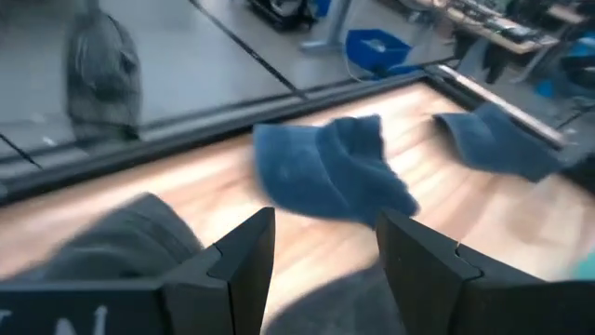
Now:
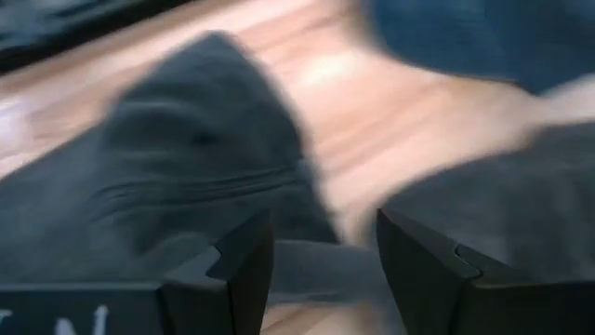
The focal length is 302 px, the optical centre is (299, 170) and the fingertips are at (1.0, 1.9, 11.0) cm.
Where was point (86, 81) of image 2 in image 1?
[24, 233]
